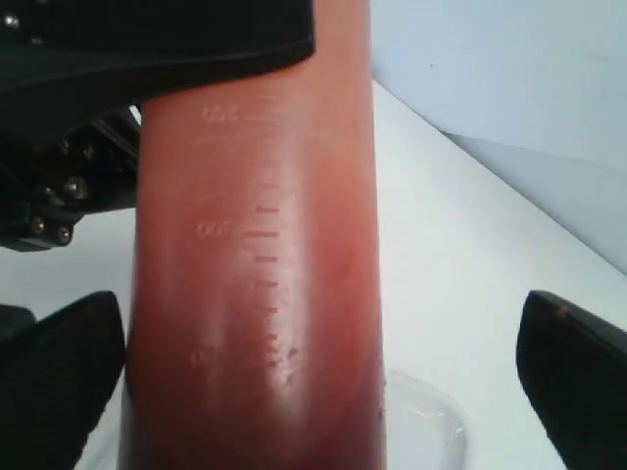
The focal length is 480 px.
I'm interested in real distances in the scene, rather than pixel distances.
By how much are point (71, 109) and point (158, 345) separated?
0.055 meters

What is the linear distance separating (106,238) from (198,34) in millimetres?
339

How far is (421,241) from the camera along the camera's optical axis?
0.434m

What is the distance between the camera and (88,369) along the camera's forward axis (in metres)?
0.105

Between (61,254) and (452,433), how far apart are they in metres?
0.316

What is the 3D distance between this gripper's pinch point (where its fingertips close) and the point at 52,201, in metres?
0.084

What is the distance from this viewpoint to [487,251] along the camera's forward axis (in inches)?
16.98

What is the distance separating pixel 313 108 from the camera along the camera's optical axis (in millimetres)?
109

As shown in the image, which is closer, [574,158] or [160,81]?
[160,81]

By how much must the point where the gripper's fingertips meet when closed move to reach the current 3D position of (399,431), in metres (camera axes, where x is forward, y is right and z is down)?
(0.183, 0.052, 0.101)

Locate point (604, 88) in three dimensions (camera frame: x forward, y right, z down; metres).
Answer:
(0.386, 0.232, -0.101)

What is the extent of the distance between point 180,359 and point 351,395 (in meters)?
0.035

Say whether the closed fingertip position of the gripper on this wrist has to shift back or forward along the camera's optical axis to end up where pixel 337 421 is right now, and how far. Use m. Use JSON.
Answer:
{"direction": "back", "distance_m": 0.023}

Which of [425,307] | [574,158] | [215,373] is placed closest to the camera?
[215,373]

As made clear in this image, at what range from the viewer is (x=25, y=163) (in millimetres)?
125

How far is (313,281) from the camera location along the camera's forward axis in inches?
3.95

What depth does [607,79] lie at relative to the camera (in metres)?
0.382

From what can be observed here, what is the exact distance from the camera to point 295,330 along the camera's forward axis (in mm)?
97

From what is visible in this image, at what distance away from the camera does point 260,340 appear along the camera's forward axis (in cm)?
9.5

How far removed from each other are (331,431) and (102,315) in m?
0.057

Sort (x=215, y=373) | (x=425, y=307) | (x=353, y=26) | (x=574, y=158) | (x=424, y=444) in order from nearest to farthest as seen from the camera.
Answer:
(x=215, y=373) → (x=353, y=26) → (x=424, y=444) → (x=425, y=307) → (x=574, y=158)

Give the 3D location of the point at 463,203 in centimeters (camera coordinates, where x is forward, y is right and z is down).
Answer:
(47.8, 14.9, -1.3)

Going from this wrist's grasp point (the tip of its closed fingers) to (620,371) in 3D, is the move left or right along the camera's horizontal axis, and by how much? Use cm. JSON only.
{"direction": "right", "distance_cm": 5.2}

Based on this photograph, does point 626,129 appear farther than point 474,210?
No

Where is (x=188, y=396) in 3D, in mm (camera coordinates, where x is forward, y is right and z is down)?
(94, -24, 35)

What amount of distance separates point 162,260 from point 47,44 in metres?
0.050

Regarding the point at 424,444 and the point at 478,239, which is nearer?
the point at 424,444
